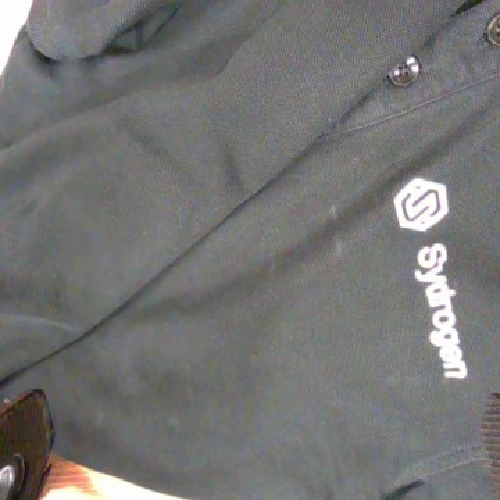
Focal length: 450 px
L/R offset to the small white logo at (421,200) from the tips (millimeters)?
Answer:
Roughly 62 mm right.
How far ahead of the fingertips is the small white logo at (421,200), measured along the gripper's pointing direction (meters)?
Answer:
Something like 0.114 m.
